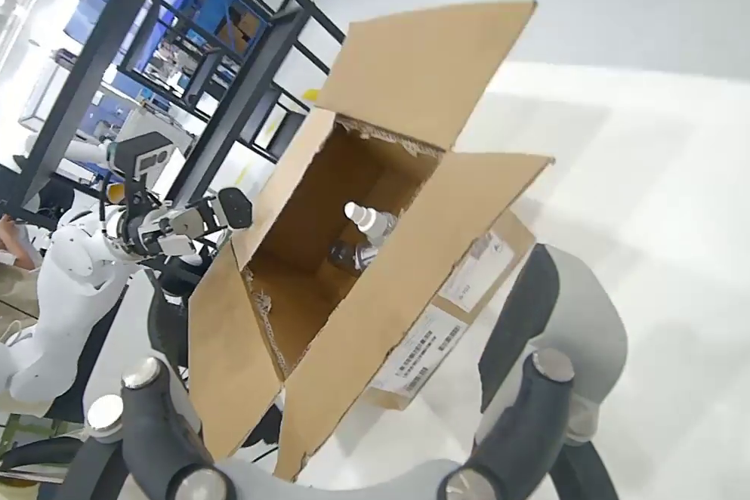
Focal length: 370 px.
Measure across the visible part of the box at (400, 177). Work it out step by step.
True size ≈ 39.5 cm
Endpoints: (256, 423), (503, 3)
Size in pixels = sqrt((503 - 256)^2 + (423 - 3)^2) = 487 px
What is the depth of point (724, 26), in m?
0.866
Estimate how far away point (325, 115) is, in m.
0.472
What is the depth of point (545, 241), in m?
0.351
